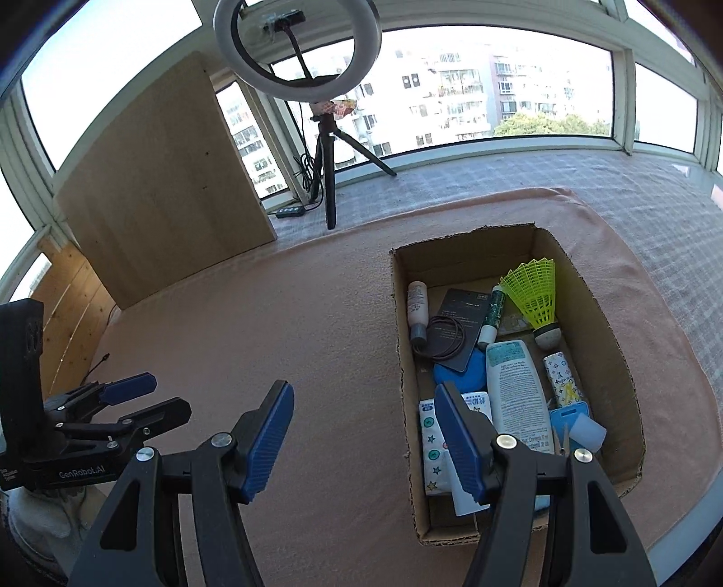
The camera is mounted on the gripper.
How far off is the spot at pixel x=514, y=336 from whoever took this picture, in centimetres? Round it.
Its depth is about 24 cm.
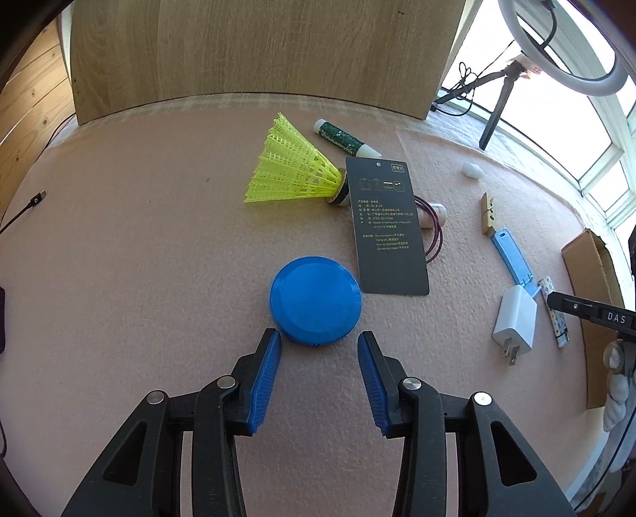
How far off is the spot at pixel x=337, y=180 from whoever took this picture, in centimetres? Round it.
Its depth is about 15 cm.
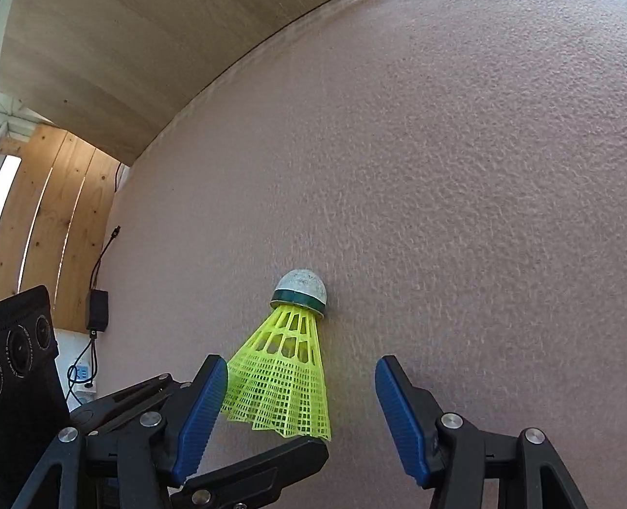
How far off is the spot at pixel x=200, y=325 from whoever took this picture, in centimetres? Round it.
Its depth is about 22 cm.
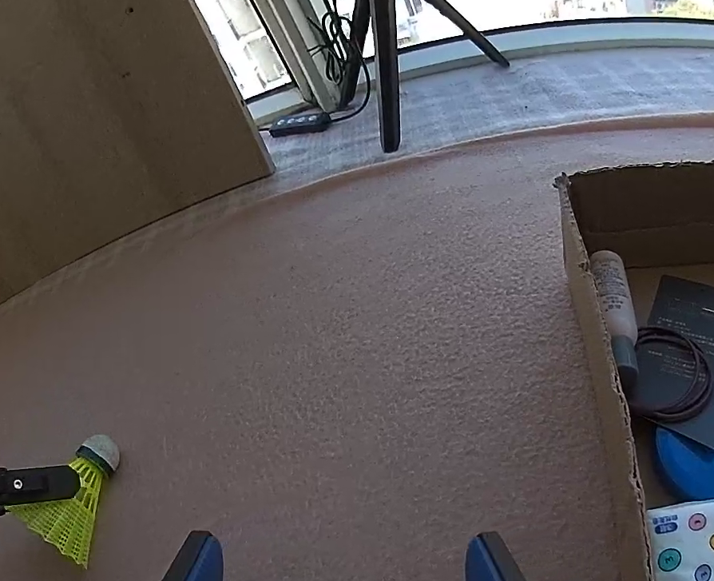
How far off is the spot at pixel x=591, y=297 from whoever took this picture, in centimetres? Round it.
Its depth is about 17 cm.
